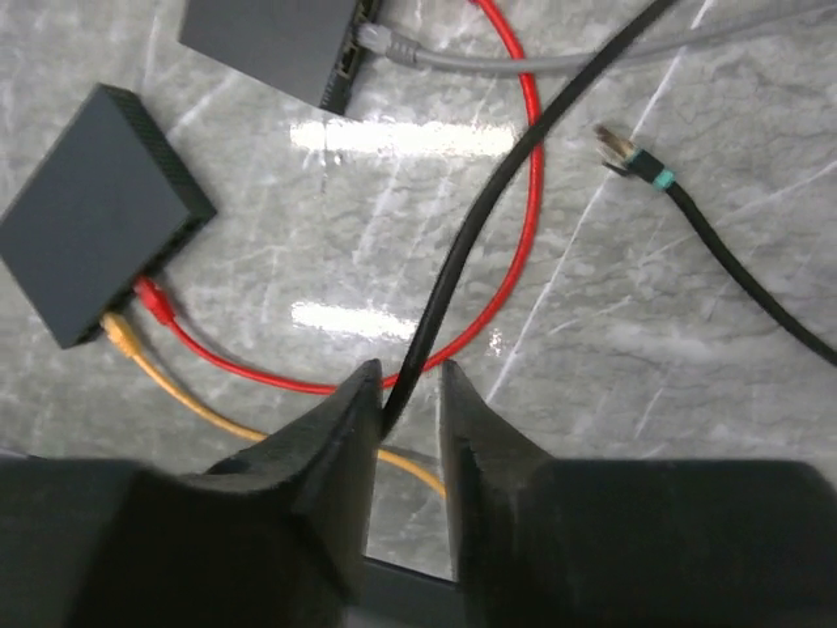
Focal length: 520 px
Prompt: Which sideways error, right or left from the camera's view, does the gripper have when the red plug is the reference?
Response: right

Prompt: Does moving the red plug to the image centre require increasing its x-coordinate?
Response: yes

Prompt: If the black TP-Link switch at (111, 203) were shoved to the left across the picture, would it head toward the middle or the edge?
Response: the edge

